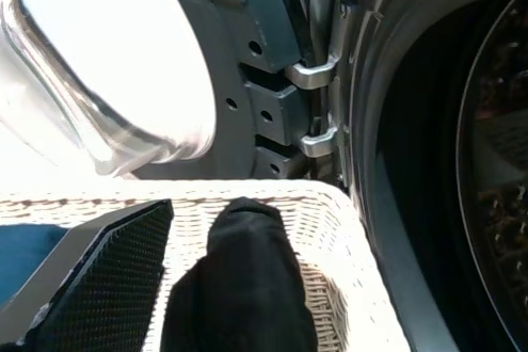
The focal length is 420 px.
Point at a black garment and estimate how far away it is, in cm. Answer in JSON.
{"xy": [241, 313], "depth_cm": 27.7}
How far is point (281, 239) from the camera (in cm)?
33.0
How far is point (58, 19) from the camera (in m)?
0.290
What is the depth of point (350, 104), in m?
0.290
